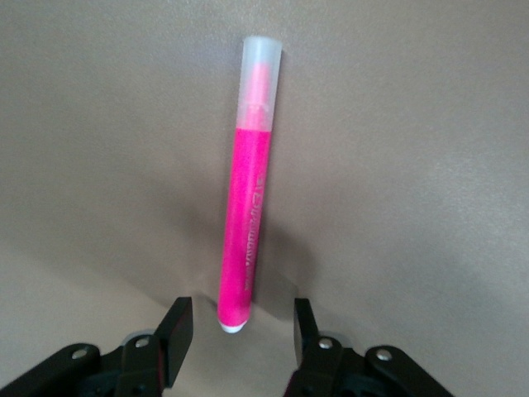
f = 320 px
From the lens, the pen is about 14 centimeters away.
The real-world length of the pen comes to approximately 13 centimeters.
